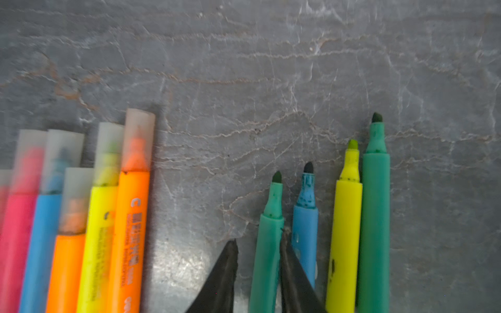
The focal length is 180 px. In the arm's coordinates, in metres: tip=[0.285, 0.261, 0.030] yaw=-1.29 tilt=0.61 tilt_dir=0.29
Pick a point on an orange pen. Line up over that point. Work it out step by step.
Orange pen: pixel (127, 250)
Where the gripper would land: (255, 244)
Gap right in the picture ≈ -0.071 m
Gap up in the picture ≈ 0.000 m
Picture right, in the arm's axes = (cos(yaw), sin(yaw)) = (cos(-1.29), sin(-1.29)) = (0.277, -0.961)
Picture up, in the arm's axes = (-sin(yaw), cos(yaw)) = (0.961, 0.277)
Move = gap right × picture right + gap up × picture up = -0.071 × (0.277, -0.961) + 0.000 × (0.961, 0.277) = (-0.020, 0.068) m
New position = tip + move = (0.285, 0.261) + (-0.020, 0.068) = (0.265, 0.329) m
Length of the move = √((-0.020)² + 0.068²) = 0.071 m
Lined up before the move (within 0.02 m)? 0.071 ≥ 0.02, so no
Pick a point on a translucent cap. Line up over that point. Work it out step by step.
Translucent cap: pixel (139, 120)
Where the gripper would land: (255, 244)
Gap right in the picture ≈ -0.068 m
Gap up in the picture ≈ 0.070 m
Picture right, in the arm's axes = (cos(yaw), sin(yaw)) = (cos(-1.29), sin(-1.29)) = (0.277, -0.961)
Picture up, in the arm's axes = (-sin(yaw), cos(yaw)) = (0.961, 0.277)
Move = gap right × picture right + gap up × picture up = -0.068 × (0.277, -0.961) + 0.070 × (0.961, 0.277) = (0.048, 0.085) m
New position = tip + move = (0.285, 0.261) + (0.048, 0.085) = (0.333, 0.346) m
Length of the move = √(0.048² + 0.085²) = 0.098 m
Lined up before the move (within 0.02 m)? 0.098 ≥ 0.02, so no
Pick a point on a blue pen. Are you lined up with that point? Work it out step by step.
Blue pen: pixel (305, 218)
Where the gripper would land: (255, 244)
Gap right in the picture ≈ 0.030 m
Gap up in the picture ≈ 0.014 m
Picture right, in the arm's axes = (cos(yaw), sin(yaw)) = (cos(-1.29), sin(-1.29)) = (0.277, -0.961)
Picture up, in the arm's axes = (-sin(yaw), cos(yaw)) = (0.961, 0.277)
Move = gap right × picture right + gap up × picture up = 0.030 × (0.277, -0.961) + 0.014 × (0.961, 0.277) = (0.022, -0.025) m
New position = tip + move = (0.285, 0.261) + (0.022, -0.025) = (0.307, 0.236) m
Length of the move = √(0.022² + (-0.025)²) = 0.033 m
Lined up (within 0.02 m)? 0.033 ≥ 0.02, so no
